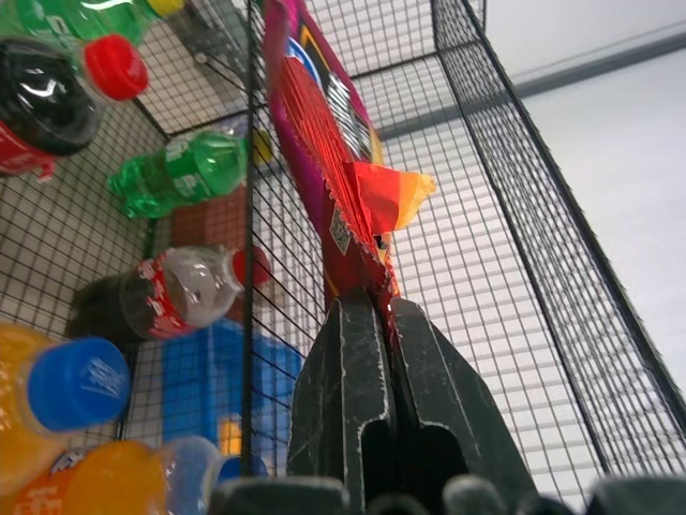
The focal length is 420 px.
Prompt: How far from the spot at [132, 317] is the spot at [102, 199] in cm? Roughly is fine. Tell me briefly.
Response: About 14 cm apart.

Prompt: How far from the spot at [104, 50] is the spot at [355, 179] in cm? Roughly is fine. Tell me briefly.
Response: About 16 cm apart.

Prompt: How far from the spot at [650, 39] is the spot at [656, 365] in cm? Roughly is fine. Tell me briefly.
Response: About 87 cm apart.

Prompt: Work out how far the spot at [146, 312] is from the camera's viewpoint. In cm, please. Roughly is fine. Tell me briefly.
Response: About 31 cm.

Prompt: Pick the farther one: the spot at [102, 199] or the spot at [650, 39]. Answer in a sentence.
Response: It's the spot at [650, 39].

Prompt: Distance of the spot at [355, 179] from the lens in cm? Roughly is fine. Tell me briefly.
Response: Roughly 12 cm.

